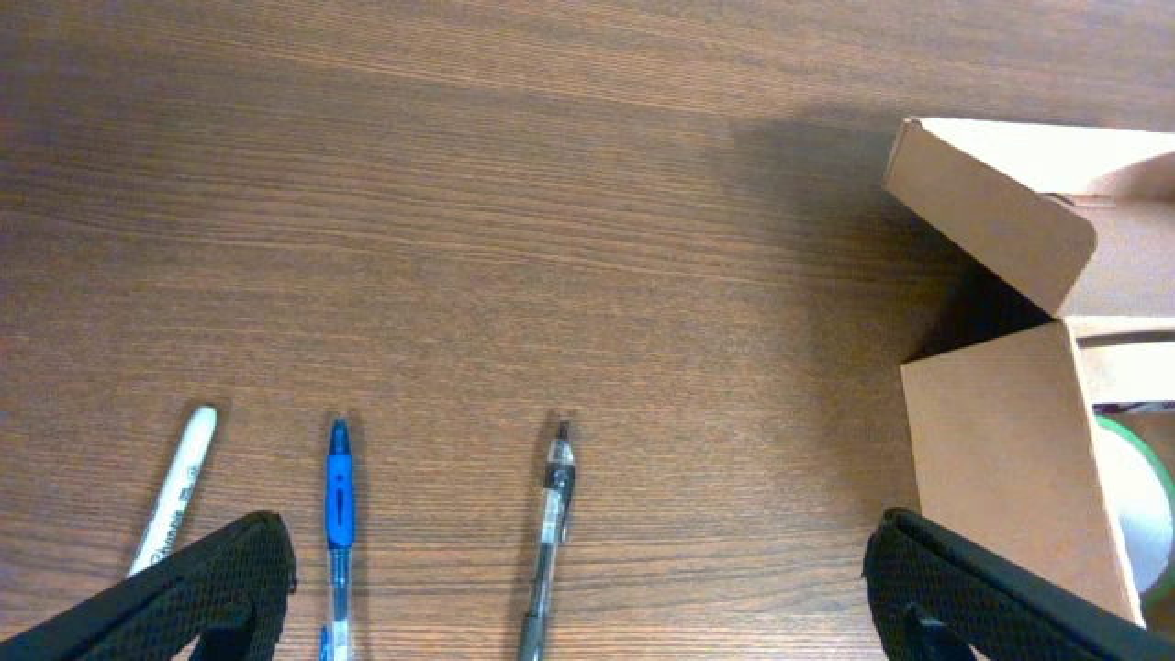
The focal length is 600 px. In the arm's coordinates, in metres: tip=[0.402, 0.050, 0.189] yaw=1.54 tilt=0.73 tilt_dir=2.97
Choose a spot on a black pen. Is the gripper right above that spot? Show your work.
Black pen: at (553, 524)
Going straight down, the gripper lands at: (534, 508)
Offset right in the picture ≈ 0.009 m
Offset up in the picture ≈ -0.007 m
Picture right, in the arm's axes = (cos(yaw), sin(yaw)) = (cos(1.54), sin(1.54)) = (0.031, 1.000)
Picture up, in the arm's axes = (-sin(yaw), cos(yaw)) = (-1.000, 0.031)
Move = offset right × picture right + offset up × picture up = 0.009 × (0.031, 1.000) + (-0.007) × (-1.000, 0.031) = (0.007, 0.009) m
Target = tip + move = (0.402, 0.050) + (0.007, 0.009) = (0.409, 0.059) m
Length of the move = √(0.007² + 0.009²) = 0.011 m
Lined up (within 0.02 m)? 0.011 < 0.02, so yes
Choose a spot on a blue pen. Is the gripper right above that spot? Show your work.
Blue pen: at (340, 535)
Going straight down, the gripper lands at: (534, 508)
Offset right in the picture ≈ -0.085 m
Offset up in the picture ≈ -0.012 m
Picture right, in the arm's axes = (cos(yaw), sin(yaw)) = (cos(1.54), sin(1.54)) = (0.031, 1.000)
Picture up, in the arm's axes = (-sin(yaw), cos(yaw)) = (-1.000, 0.031)
Move = offset right × picture right + offset up × picture up = -0.085 × (0.031, 1.000) + (-0.012) × (-1.000, 0.031) = (0.009, -0.085) m
Target = tip + move = (0.402, 0.050) + (0.009, -0.085) = (0.411, -0.035) m
Length of the move = √(0.009² + (-0.085)²) = 0.085 m
Lined up (within 0.02 m)? 0.085 ≥ 0.02, so no
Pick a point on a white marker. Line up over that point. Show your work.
White marker: at (175, 515)
Going straight down, the gripper lands at: (534, 508)
Offset right in the picture ≈ -0.155 m
Offset up in the picture ≈ -0.004 m
Picture right, in the arm's axes = (cos(yaw), sin(yaw)) = (cos(1.54), sin(1.54)) = (0.031, 1.000)
Picture up, in the arm's axes = (-sin(yaw), cos(yaw)) = (-1.000, 0.031)
Move = offset right × picture right + offset up × picture up = -0.155 × (0.031, 1.000) + (-0.004) × (-1.000, 0.031) = (-0.001, -0.155) m
Target = tip + move = (0.402, 0.050) + (-0.001, -0.155) = (0.401, -0.105) m
Length of the move = √((-0.001)² + (-0.155)²) = 0.155 m
Lined up already (within 0.02 m)? 0.155 ≥ 0.02, so no
